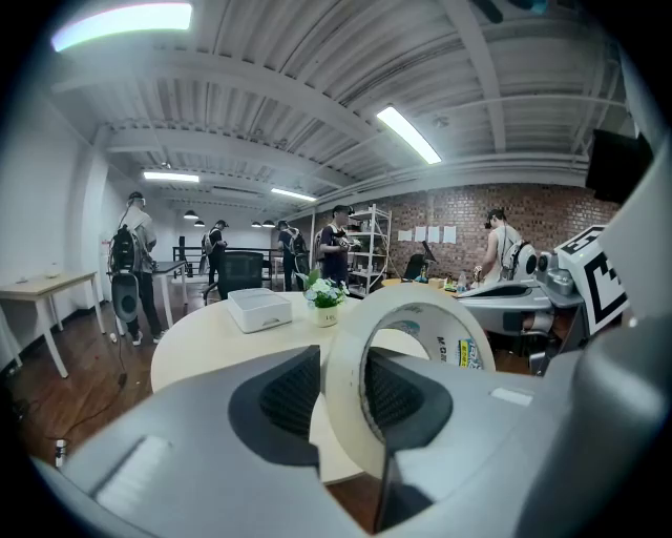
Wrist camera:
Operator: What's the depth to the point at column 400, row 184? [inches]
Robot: 116.7 inches
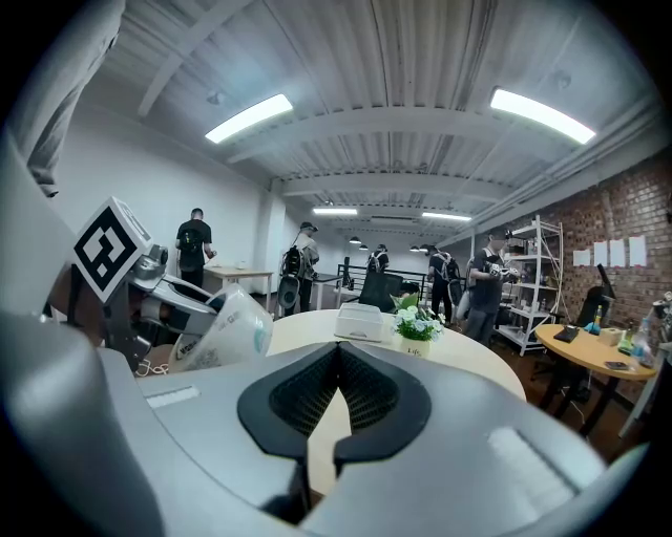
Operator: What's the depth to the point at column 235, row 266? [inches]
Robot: 104.7 inches
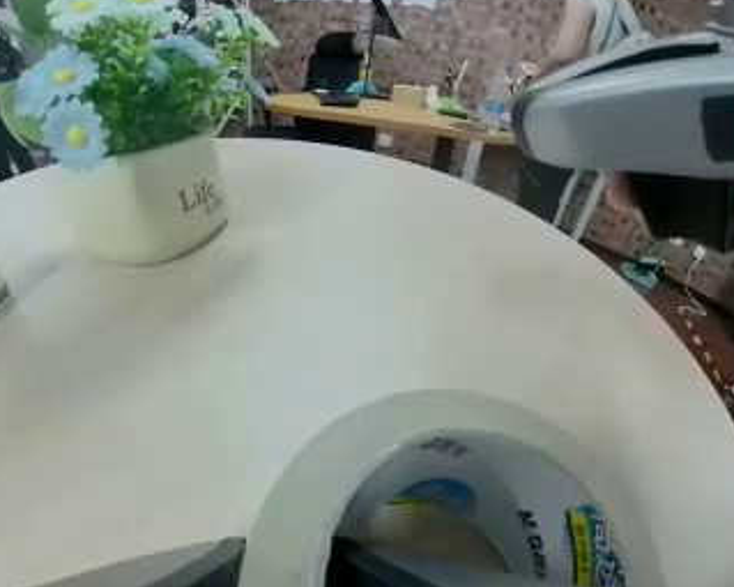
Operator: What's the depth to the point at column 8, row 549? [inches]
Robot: 2.3 inches
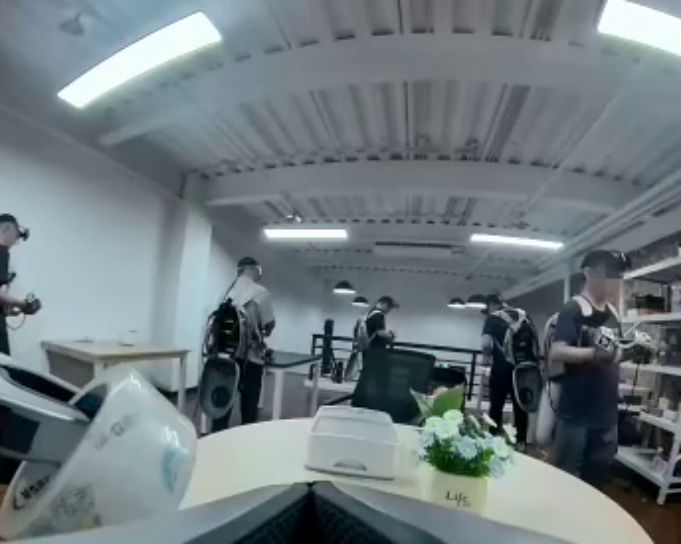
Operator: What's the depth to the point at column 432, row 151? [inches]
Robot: 121.6 inches
